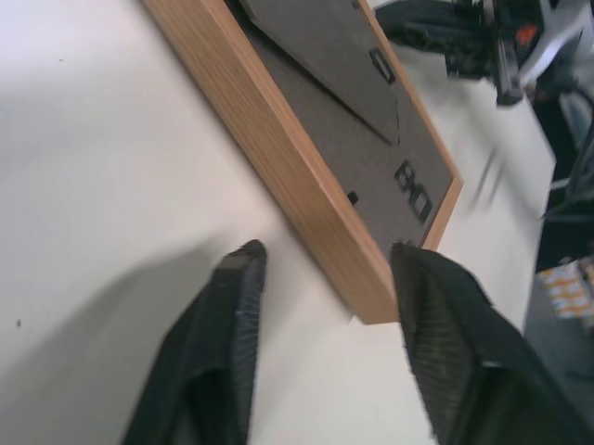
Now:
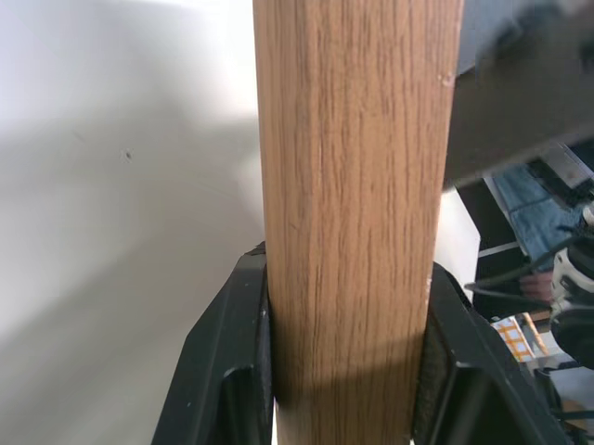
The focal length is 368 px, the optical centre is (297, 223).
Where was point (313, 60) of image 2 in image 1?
out of view
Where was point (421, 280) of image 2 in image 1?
moved
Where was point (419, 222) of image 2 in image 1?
moved
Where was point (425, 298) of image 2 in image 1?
moved
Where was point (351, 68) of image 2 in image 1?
out of view
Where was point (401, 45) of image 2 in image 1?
out of view
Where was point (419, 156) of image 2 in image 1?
moved
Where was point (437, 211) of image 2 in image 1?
moved
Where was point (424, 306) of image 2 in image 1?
moved
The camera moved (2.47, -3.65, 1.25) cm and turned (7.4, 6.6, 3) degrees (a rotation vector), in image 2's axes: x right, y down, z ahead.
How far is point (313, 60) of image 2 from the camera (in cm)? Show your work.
Same point in image 1: out of view, so can't triangulate
Depth by eye ≈ 5.3 cm
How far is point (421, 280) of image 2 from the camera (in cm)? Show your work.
Same point in image 1: it moved, so can't triangulate
Depth by eye ≈ 6.2 cm
